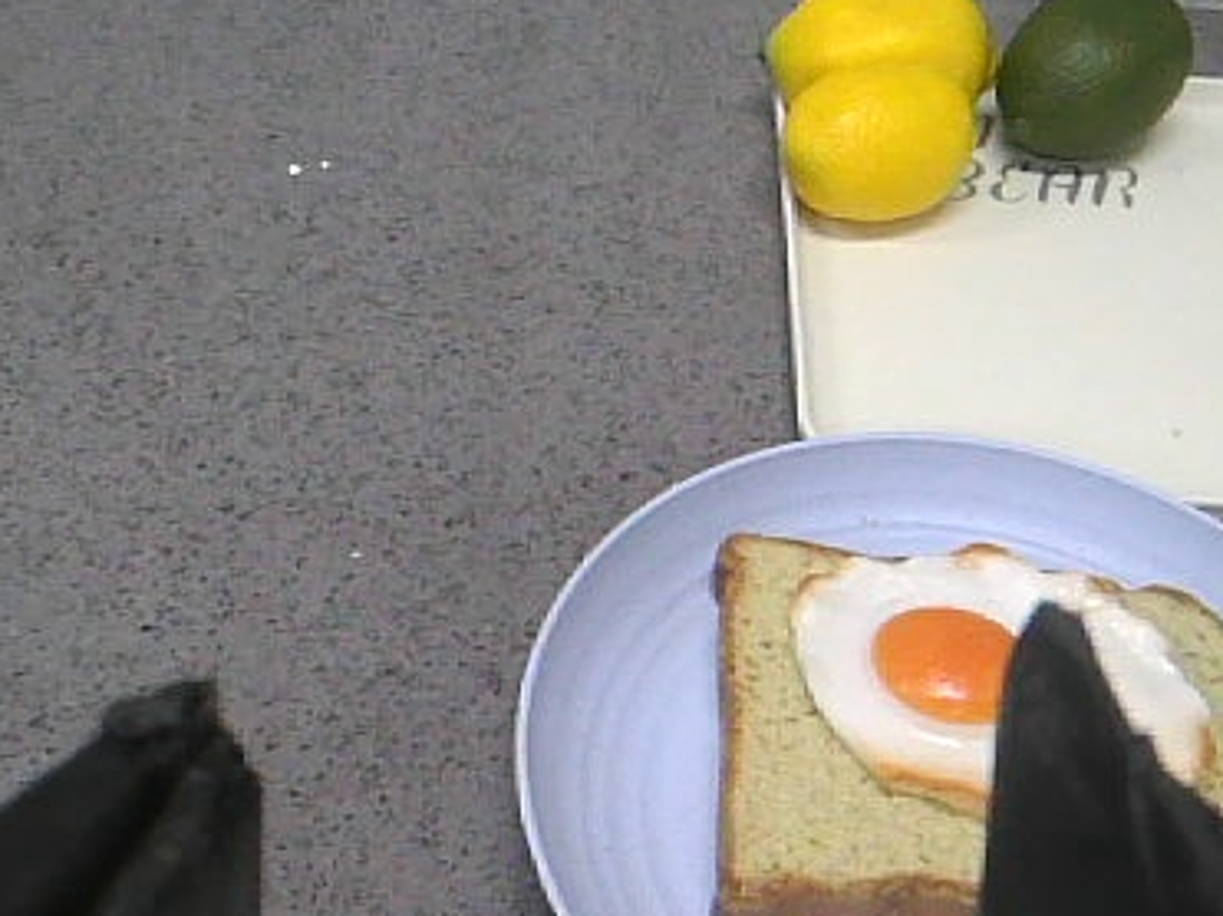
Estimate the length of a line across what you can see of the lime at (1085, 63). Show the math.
True size ≈ 6.3 cm
Opposite edges: (1033, 11), (1150, 128)
Size in pixels = √((1150 - 1033)² + (128 - 11)²) = 165 px
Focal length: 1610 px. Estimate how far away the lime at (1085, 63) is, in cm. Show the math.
Distance = focal length × true size / size in pixels = 1610 × 6.3 / 165 = 61.5 cm
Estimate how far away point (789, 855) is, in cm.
37.1
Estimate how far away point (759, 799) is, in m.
0.38
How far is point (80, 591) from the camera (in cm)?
45.0
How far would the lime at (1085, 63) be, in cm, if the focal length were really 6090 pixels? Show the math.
Distance = focal length × true size / size in pixels = 6090 × 6.3 / 165 = 232.5 cm
